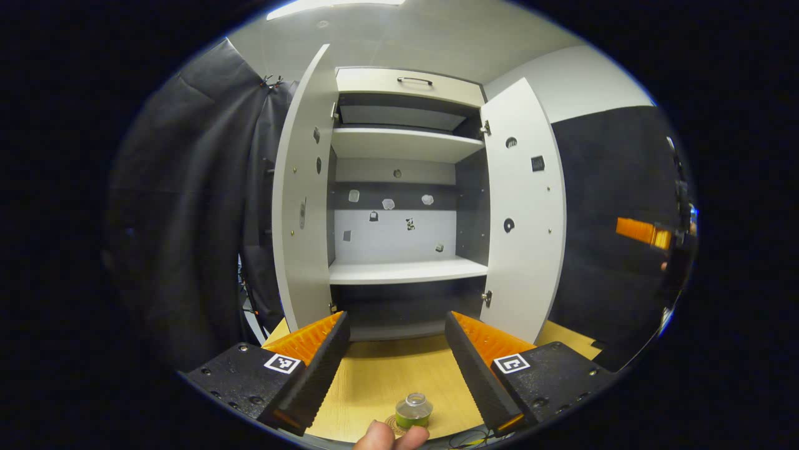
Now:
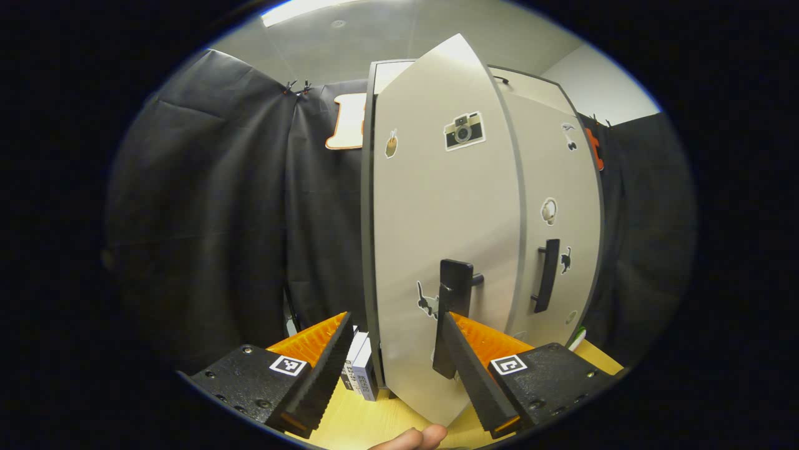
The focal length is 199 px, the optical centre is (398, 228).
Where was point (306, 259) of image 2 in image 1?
[260, 226]
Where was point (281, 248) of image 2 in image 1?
[240, 214]
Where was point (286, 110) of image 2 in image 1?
[259, 99]
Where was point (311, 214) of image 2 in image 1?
[267, 186]
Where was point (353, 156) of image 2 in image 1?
hidden
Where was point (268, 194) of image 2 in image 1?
[235, 166]
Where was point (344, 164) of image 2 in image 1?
hidden
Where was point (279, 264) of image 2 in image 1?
[237, 228]
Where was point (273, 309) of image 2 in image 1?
[230, 269]
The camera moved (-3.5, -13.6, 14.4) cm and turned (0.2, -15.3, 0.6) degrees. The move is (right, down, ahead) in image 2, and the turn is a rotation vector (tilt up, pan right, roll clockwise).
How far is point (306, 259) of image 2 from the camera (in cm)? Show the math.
Match in image 1: (260, 226)
Lens distortion: too large to triangulate
Depth ≈ 69.2 cm
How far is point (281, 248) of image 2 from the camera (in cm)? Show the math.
Match in image 1: (240, 214)
Lens distortion: too large to triangulate
Depth ≈ 62.8 cm
